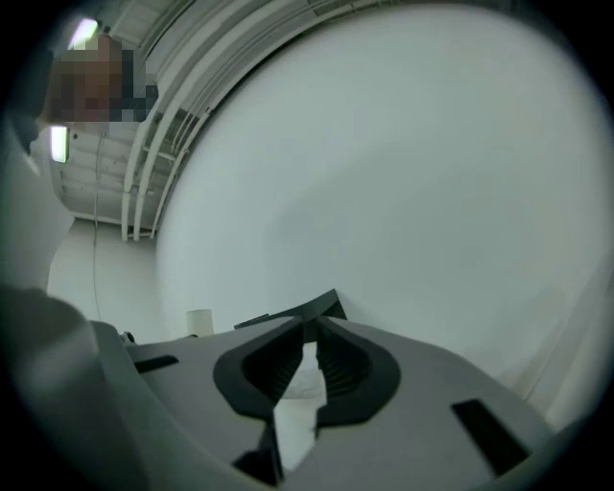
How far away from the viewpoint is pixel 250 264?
33.6 cm

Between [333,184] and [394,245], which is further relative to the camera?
[333,184]

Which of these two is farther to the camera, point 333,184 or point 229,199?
point 229,199

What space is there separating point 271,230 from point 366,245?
199 mm

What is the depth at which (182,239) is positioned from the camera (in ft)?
2.208

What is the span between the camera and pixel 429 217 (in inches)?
6.79

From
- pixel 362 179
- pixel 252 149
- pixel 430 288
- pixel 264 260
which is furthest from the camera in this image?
pixel 252 149

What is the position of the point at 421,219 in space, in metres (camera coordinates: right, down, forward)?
(0.163, -0.037, 0.178)

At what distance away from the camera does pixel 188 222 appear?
0.639m

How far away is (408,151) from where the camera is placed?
190 millimetres

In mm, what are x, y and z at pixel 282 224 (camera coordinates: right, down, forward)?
(-56, -42, 298)

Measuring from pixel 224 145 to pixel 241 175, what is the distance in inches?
12.57

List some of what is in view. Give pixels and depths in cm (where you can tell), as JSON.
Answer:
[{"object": "holder", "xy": [314, 307]}, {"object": "tube", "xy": [199, 320], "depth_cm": 18.5}]

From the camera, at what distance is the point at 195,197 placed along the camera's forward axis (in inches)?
24.82

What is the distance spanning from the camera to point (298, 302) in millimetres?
262

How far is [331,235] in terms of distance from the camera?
244 millimetres

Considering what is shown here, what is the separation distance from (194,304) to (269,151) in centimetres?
68.6

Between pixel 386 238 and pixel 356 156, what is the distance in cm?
15.7
